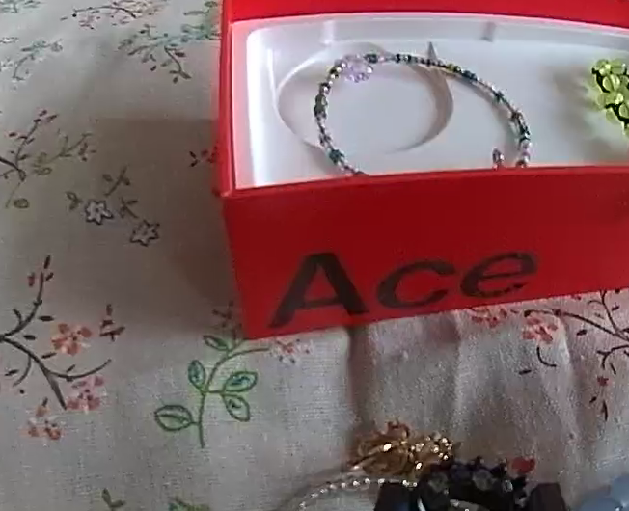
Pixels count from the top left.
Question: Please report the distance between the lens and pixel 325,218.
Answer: By my estimate, pixel 325,218 is 4.9 inches from the camera.

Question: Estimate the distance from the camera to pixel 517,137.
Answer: In this image, the depth of pixel 517,137 is roughly 6.3 inches.

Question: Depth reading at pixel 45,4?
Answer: The distance between the lens and pixel 45,4 is 11.4 inches.

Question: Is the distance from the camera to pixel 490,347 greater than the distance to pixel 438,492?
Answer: yes

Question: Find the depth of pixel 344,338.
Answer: The range from the camera to pixel 344,338 is 6.3 inches.

